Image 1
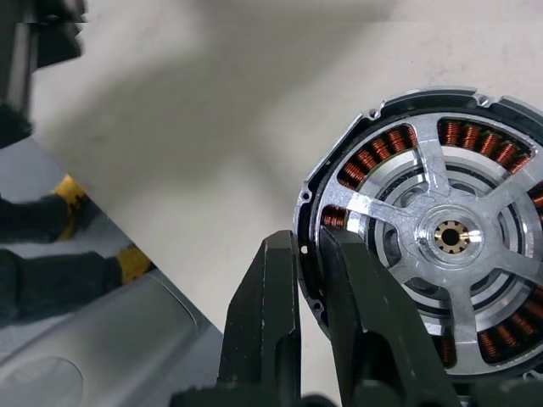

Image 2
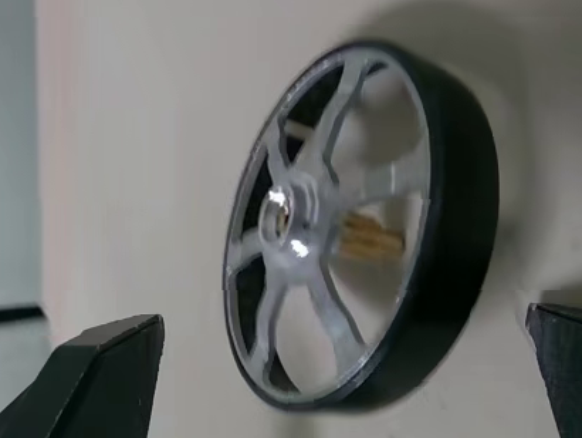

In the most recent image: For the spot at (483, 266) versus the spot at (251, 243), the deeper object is the spot at (251, 243).
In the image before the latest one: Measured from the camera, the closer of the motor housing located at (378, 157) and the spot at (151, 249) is the motor housing located at (378, 157).
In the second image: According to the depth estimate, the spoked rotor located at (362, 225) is 123 mm from the camera.
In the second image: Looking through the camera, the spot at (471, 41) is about 122 mm away.
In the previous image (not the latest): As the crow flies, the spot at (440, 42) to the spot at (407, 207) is 87 mm.
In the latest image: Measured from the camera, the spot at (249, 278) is 144 mm away.
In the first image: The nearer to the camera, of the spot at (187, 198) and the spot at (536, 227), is the spot at (536, 227).
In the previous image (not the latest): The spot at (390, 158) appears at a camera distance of 99 mm.
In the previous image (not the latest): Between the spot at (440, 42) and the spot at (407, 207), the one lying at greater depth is the spot at (440, 42).
